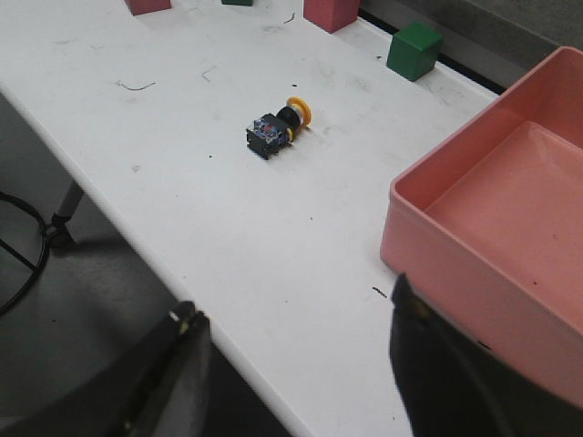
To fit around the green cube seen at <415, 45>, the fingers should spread 6.2 cm.
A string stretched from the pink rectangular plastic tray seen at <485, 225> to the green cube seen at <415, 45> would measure 25.3 cm.
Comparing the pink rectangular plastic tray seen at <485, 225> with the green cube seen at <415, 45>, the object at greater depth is the green cube.
